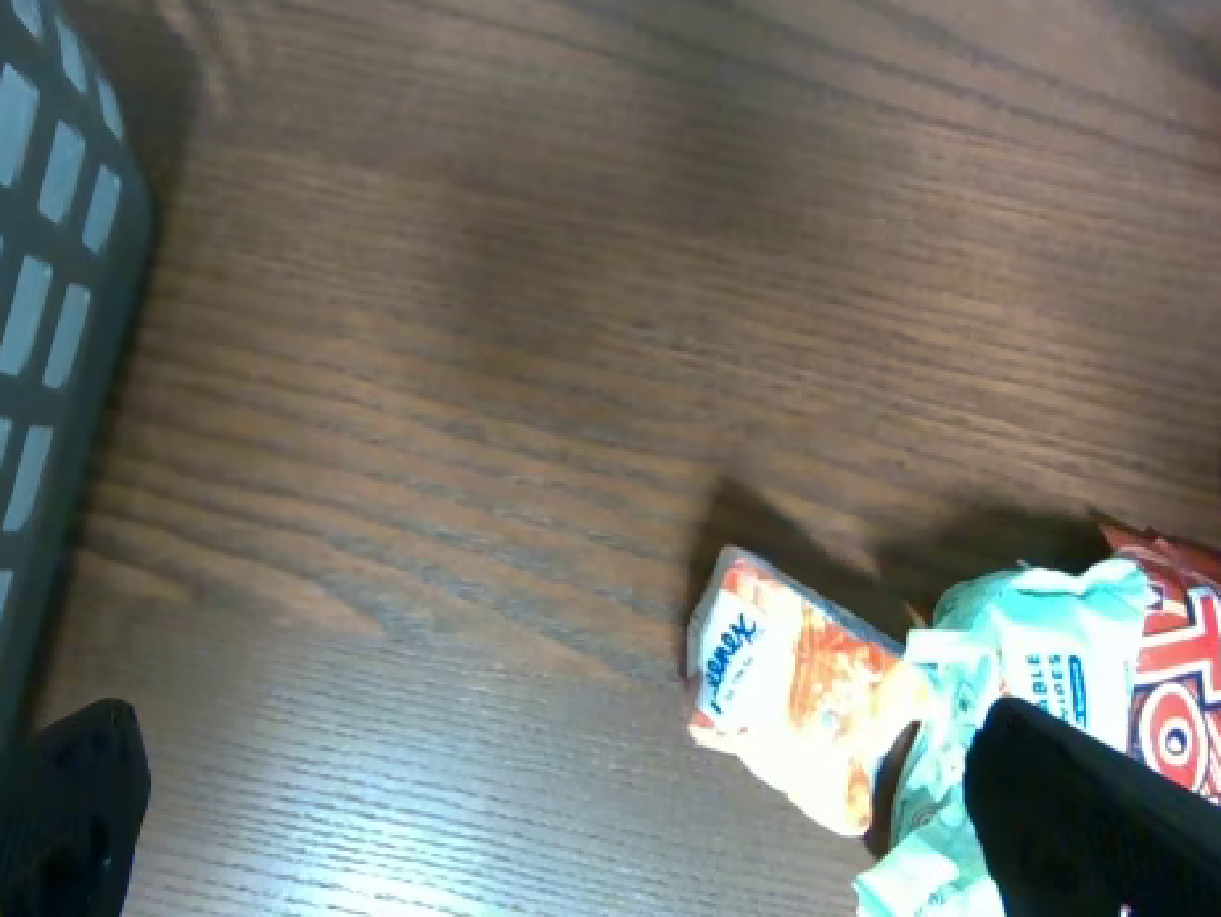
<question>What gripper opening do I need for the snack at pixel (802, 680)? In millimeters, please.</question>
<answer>57 millimeters.</answer>
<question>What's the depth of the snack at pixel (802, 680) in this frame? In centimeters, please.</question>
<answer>21.6 centimeters.</answer>
